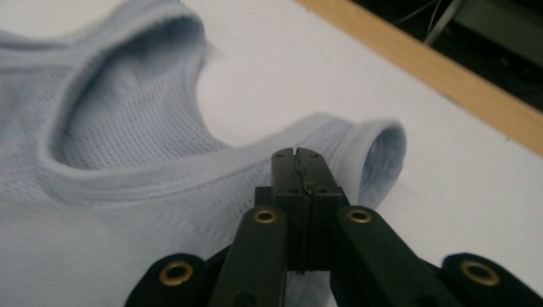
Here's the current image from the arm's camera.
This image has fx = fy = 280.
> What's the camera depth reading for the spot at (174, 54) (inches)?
7.5
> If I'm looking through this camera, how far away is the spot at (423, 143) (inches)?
7.6
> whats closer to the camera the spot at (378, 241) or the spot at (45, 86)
spot at (378, 241)
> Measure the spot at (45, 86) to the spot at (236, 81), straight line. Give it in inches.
4.3
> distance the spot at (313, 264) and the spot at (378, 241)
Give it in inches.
1.0
